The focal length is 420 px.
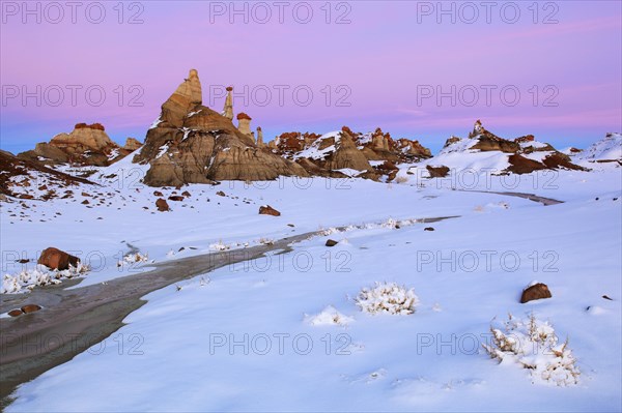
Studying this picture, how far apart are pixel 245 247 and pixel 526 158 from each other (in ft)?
178

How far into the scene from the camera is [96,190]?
76.3ft

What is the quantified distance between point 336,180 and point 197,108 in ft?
65.6

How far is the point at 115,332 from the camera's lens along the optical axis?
257 inches

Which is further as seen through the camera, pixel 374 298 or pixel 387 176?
pixel 387 176

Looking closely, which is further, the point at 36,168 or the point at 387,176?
the point at 387,176

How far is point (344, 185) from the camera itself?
3719 cm

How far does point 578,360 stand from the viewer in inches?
168

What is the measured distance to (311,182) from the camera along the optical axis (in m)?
37.8

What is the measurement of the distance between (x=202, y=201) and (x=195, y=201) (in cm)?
52

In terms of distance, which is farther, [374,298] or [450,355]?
[374,298]

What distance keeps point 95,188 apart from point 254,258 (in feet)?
50.9

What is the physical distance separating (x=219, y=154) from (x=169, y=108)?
1275 centimetres

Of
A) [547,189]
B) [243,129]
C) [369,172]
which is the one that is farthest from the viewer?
[243,129]

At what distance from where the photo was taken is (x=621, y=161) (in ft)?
228

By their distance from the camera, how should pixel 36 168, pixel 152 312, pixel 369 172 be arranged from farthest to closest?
pixel 369 172, pixel 36 168, pixel 152 312

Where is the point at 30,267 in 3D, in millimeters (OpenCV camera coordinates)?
(-7371, 1608, 11141)

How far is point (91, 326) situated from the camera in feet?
23.2

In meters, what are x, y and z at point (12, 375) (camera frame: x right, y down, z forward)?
(-3.60, 2.04, 5.12)

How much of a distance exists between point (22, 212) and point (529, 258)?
56.8 ft

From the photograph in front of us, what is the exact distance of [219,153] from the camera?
129 feet

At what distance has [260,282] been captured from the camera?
8906 mm

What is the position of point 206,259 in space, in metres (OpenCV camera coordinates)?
(-3.24, 1.64, 13.17)
